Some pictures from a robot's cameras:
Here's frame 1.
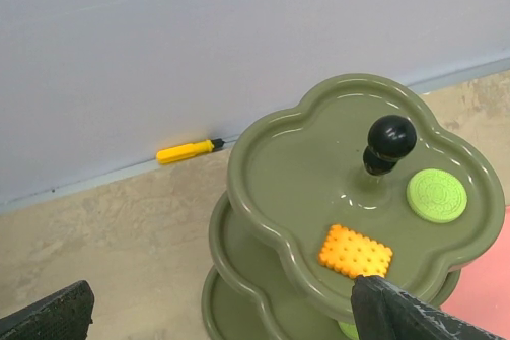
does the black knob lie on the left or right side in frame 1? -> right
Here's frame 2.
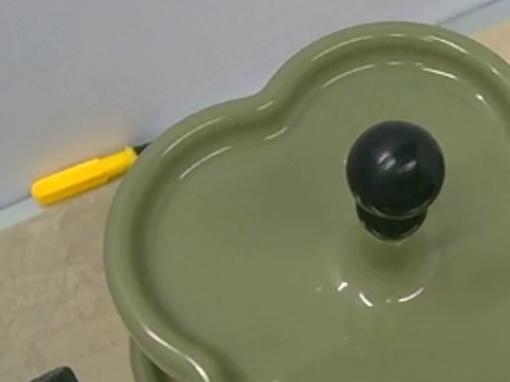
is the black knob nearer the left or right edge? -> right
